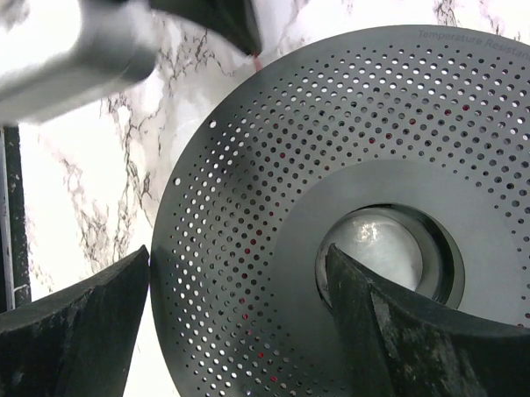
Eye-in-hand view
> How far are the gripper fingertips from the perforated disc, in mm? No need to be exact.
~90 millimeters.
